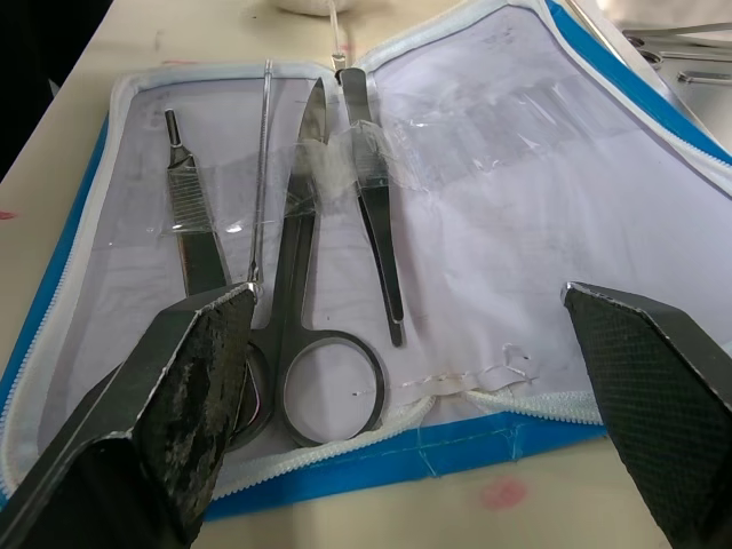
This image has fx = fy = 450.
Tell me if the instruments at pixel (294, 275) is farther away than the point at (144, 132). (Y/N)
N
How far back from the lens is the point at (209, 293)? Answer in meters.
0.09 meters
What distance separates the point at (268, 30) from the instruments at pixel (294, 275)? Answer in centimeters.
15 centimeters
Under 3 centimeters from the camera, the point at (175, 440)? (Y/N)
N
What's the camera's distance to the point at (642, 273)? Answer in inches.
4 inches
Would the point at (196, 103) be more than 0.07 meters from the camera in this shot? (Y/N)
Y
